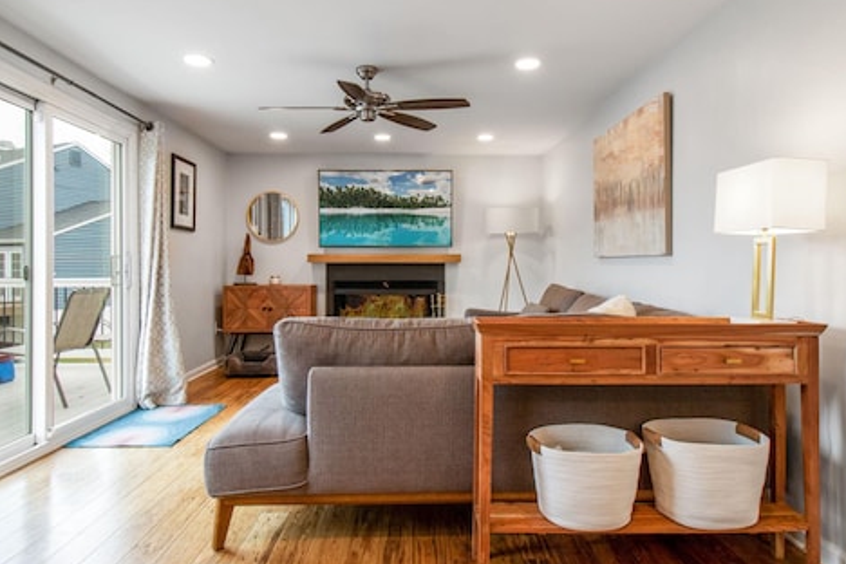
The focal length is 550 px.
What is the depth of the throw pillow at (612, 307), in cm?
226.0
